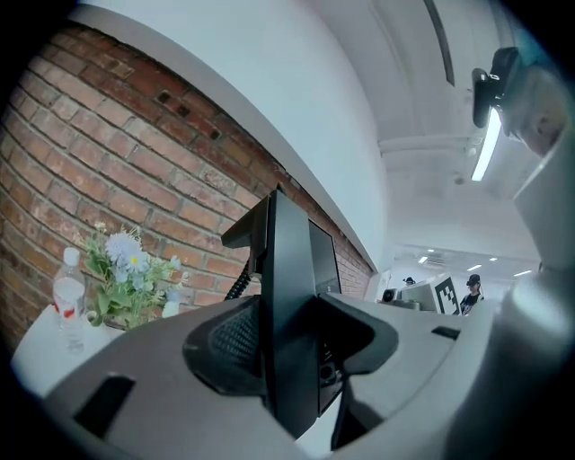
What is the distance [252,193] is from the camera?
17.96 inches

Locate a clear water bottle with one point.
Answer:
(68, 293)

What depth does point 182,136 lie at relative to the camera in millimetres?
272

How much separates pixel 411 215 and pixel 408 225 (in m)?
0.20

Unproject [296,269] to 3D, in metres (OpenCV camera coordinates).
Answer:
(0.007, 0.032, 0.103)

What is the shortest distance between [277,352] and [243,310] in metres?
0.04

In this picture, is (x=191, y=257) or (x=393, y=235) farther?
(x=393, y=235)

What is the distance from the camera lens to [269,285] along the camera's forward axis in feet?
0.30

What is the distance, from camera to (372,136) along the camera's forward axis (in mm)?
1214

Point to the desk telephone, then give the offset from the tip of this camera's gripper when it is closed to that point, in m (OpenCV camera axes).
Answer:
(291, 296), offset (-0.006, -0.003, -0.016)

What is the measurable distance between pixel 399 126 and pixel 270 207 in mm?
2337

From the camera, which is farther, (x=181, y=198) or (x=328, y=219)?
(x=328, y=219)

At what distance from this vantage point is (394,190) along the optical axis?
2.02 metres

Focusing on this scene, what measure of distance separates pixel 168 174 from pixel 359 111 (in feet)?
4.80

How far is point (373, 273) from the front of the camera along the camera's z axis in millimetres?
2396

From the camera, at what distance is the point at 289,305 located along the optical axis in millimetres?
90

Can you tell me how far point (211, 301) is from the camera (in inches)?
14.77

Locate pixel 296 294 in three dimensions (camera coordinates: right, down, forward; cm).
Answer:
(0.6, 5.0, 9.6)

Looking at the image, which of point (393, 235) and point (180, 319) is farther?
point (393, 235)
